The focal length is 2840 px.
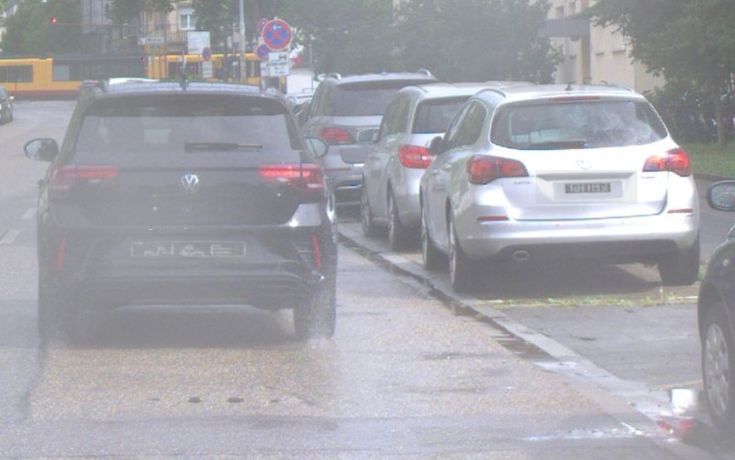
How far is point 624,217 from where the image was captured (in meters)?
20.0

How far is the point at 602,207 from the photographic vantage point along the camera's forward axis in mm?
19959

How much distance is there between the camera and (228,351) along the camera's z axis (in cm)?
1602

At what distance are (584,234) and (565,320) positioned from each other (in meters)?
0.63

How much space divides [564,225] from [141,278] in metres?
5.04

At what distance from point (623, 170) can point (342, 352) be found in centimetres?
467

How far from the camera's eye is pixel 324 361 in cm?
1582

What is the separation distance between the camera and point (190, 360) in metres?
15.7

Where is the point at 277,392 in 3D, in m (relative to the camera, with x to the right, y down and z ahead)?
(-0.46, 0.83, 14.72)

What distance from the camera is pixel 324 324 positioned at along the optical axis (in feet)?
52.2

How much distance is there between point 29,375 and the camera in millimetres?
15146

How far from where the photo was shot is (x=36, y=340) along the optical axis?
15.7m

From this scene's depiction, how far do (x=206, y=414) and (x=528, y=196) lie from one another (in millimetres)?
6837

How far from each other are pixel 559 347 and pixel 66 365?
2.96 metres

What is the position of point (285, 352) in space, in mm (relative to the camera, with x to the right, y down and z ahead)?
(-459, 679, 15906)

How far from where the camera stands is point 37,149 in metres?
15.6

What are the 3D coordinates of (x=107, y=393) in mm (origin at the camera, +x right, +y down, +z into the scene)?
(-1296, 806, 14118)
